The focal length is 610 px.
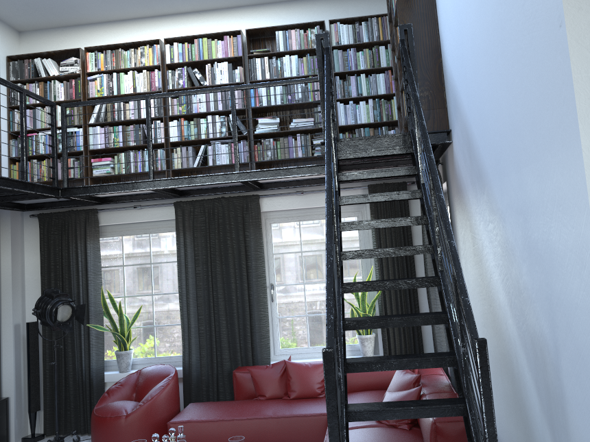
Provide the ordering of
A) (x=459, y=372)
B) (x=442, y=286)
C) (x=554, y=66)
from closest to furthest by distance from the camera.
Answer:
(x=554, y=66), (x=459, y=372), (x=442, y=286)

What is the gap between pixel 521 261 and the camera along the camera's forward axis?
8.77ft

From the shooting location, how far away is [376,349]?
650 cm

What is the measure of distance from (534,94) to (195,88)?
4.79m

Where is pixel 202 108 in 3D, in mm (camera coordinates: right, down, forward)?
(-985, -1201, 6449)

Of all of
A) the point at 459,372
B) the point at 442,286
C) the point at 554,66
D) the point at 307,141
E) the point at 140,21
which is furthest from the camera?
the point at 140,21

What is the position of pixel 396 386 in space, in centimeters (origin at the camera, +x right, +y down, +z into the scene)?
(84, 136, 511)

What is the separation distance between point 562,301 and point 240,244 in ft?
15.1

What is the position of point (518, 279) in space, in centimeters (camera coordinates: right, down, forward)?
(101, 27, 275)

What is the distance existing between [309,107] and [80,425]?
414 cm

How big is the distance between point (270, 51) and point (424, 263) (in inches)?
109

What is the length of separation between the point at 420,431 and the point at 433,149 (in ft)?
7.16

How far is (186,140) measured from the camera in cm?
646

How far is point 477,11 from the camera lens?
3.04 metres

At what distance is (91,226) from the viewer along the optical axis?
6.70 m

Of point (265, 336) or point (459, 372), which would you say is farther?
point (265, 336)

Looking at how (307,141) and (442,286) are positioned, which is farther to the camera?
(307,141)

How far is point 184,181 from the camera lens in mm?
5750

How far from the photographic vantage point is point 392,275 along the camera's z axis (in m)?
6.27

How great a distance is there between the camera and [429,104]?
4421 mm

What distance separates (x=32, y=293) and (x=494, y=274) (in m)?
5.37

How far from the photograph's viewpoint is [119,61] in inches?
260
